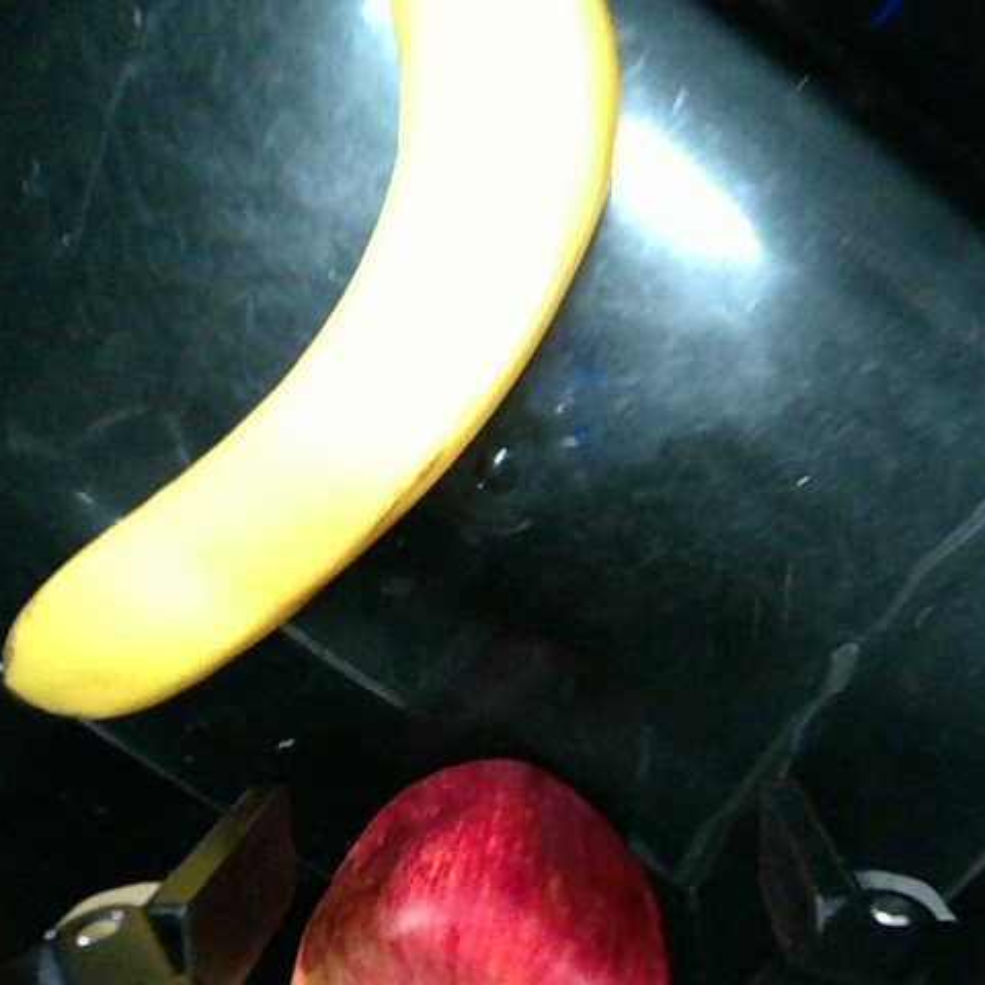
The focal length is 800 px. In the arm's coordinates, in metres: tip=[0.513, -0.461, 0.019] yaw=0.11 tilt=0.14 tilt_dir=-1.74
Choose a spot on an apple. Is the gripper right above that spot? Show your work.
Apple: pixel (483, 879)
Going straight down, the gripper lands at: (531, 802)
Error right in the image ≈ -0.006 m
Error up in the image ≈ 0.004 m
Image right, in the arm's axes = (cos(yaw), sin(yaw)) = (cos(0.11), sin(0.11)) = (0.994, 0.110)
Image up, in the arm's axes = (-sin(yaw), cos(yaw)) = (-0.110, 0.994)
Move = error right × image right + error up × image up = -0.006 × (0.994, 0.110) + 0.004 × (-0.110, 0.994) = (-0.006, 0.003) m
Goal = tip + move = (0.513, -0.461) + (-0.006, 0.003) = (0.507, -0.458) m
Distance to move = √((-0.006)² + 0.003²) = 0.007 m
Lined up (within 0.02 m)? 0.007 < 0.02, so yes
